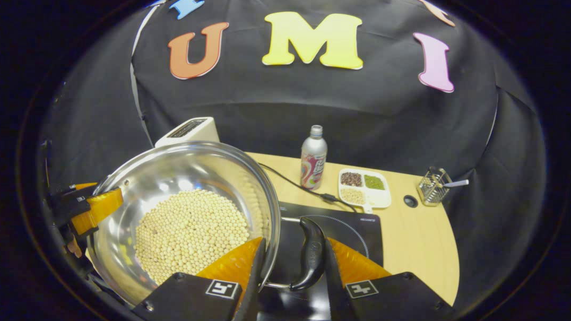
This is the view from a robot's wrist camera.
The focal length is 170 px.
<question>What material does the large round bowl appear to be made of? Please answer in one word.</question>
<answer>Metal</answer>
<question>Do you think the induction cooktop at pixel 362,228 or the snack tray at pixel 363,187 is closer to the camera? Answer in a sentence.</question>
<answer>The nearer to the camera, of the induction cooktop at pixel 362,228 and the snack tray at pixel 363,187, is the induction cooktop.</answer>
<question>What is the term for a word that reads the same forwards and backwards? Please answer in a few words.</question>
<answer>A palindrome</answer>
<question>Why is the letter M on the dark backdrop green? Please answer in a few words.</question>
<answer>It is yellow, not green.</answer>
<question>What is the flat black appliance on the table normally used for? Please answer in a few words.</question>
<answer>Heating and cooking food</answer>
